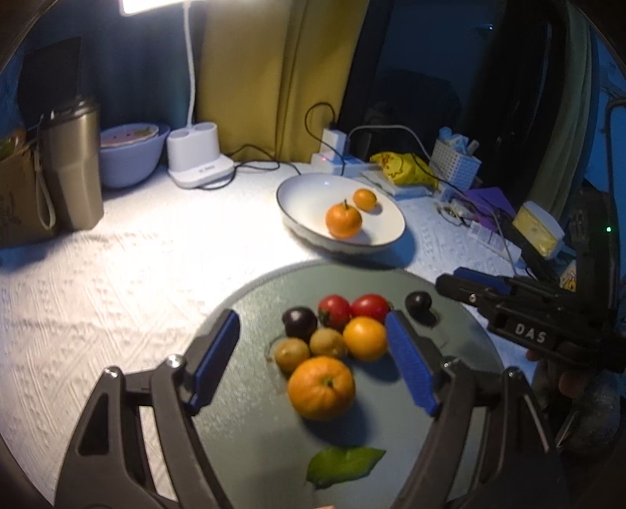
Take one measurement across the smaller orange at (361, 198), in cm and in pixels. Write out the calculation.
True size ≈ 3.7 cm
Endpoints: (353, 194), (376, 205)
Size in the image = sqrt((376 - 353)^2 + (205 - 194)^2) = 25 px
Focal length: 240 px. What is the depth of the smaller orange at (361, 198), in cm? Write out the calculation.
Distance from the camera = focal length * true size / size in the image = 240 * 3.7 / 25 = 35.5 cm
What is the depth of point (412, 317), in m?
0.22
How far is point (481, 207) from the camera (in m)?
0.38
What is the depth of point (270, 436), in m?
0.12
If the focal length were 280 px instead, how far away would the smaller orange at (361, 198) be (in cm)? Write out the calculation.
Distance from the camera = focal length * true size / size in the image = 280 * 3.7 / 25 = 41.4 cm
